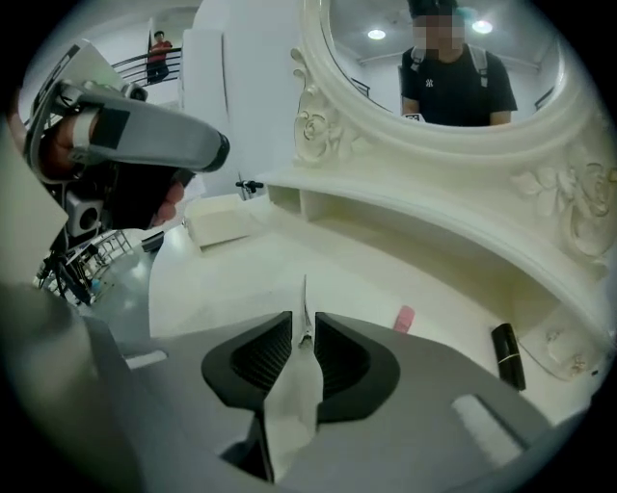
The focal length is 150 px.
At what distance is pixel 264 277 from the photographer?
0.183 m

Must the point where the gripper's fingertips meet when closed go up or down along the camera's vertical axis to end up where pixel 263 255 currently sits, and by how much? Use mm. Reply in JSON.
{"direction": "up", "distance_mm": 33}

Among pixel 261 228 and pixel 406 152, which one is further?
pixel 261 228

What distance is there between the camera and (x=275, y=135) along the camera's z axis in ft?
1.499

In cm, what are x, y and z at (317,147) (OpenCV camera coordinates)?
(2.5, -22.1, 30.2)

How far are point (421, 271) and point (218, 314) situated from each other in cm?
25.9

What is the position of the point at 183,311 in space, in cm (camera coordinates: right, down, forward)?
(-15.3, 8.6, 13.9)

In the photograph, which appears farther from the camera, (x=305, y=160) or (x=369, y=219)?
(x=305, y=160)

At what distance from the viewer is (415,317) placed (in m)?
0.119

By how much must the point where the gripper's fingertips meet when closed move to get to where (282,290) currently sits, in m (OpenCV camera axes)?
(-0.021, 0.003, 0.059)

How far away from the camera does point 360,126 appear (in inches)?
8.09

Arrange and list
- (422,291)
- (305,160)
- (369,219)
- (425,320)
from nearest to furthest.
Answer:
(425,320) → (422,291) → (369,219) → (305,160)

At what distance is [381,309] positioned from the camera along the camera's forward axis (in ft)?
0.439

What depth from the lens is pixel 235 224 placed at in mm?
246

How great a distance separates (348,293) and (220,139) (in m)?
0.174

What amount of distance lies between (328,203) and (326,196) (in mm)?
16

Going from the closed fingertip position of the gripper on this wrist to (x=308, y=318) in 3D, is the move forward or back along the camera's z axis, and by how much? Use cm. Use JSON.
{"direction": "forward", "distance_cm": 2.9}

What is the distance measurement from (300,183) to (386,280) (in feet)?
0.621

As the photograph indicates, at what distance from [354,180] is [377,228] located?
0.099 m

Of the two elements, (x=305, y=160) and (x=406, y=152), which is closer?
(x=406, y=152)

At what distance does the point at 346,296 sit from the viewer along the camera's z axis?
0.153 metres

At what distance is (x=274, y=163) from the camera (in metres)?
0.536

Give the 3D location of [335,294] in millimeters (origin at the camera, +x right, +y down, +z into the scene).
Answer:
(32, 58, 156)

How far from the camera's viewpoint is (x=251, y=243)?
9.86 inches

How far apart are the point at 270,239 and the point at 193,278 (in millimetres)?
142

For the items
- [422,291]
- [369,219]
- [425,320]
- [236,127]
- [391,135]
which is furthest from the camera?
[236,127]

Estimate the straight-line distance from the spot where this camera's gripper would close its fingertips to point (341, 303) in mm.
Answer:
60
